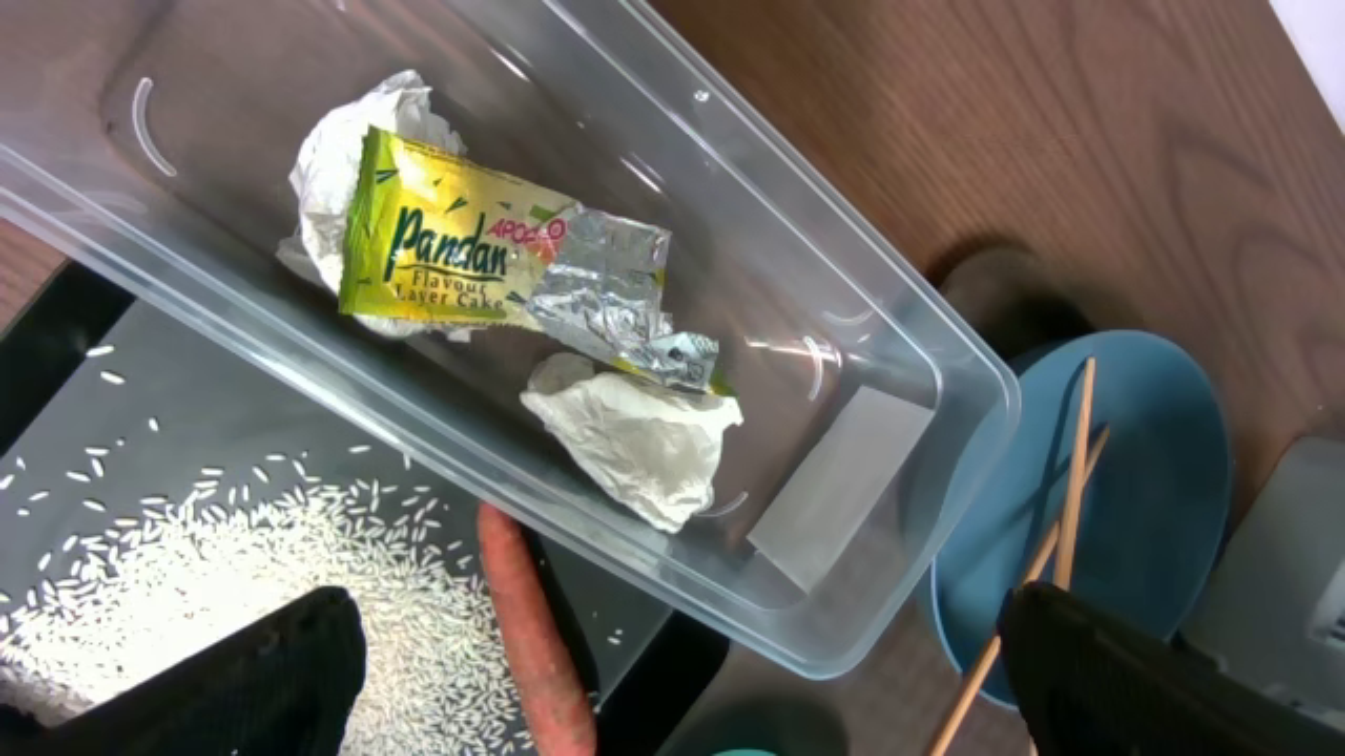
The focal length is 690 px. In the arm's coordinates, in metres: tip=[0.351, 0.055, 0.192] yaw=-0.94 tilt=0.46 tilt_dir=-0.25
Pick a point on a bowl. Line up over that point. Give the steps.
Bowl: at (1161, 484)
Spot straight below the gripper: (500, 386)
Gap right in the picture ≈ 0.368 m
Gap up in the picture ≈ -0.073 m
Picture right, in the arm's axes = (cos(yaw), sin(yaw)) = (cos(-0.94), sin(-0.94)) = (0.590, -0.808)
Picture up, in the arm's axes = (-sin(yaw), cos(yaw)) = (0.808, 0.590)
Move = gap right · picture right + gap up · picture up = 0.368 · (0.590, -0.808) + (-0.073) · (0.808, 0.590) = (0.158, -0.340) m
Target = tip + move = (0.351, 0.055) + (0.158, -0.340) = (0.509, -0.285) m
Distance to move = √(0.158² + (-0.340)²) = 0.375 m
Already lined up (within 0.02 m)? 0.375 ≥ 0.02, so no
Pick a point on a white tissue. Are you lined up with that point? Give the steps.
White tissue: at (637, 429)
Spot straight below the gripper: (500, 386)
Gap right in the picture ≈ 0.046 m
Gap up in the picture ≈ -0.013 m
Picture right, in the arm's axes = (cos(yaw), sin(yaw)) = (cos(-0.94), sin(-0.94)) = (0.590, -0.808)
Picture up, in the arm's axes = (-sin(yaw), cos(yaw)) = (0.808, 0.590)
Move = gap right · picture right + gap up · picture up = 0.046 · (0.590, -0.808) + (-0.013) · (0.808, 0.590) = (0.017, -0.045) m
Target = tip + move = (0.351, 0.055) + (0.017, -0.045) = (0.368, 0.010) m
Distance to move = √(0.017² + (-0.045)²) = 0.048 m
Lined up (within 0.02 m)? 0.048 ≥ 0.02, so no
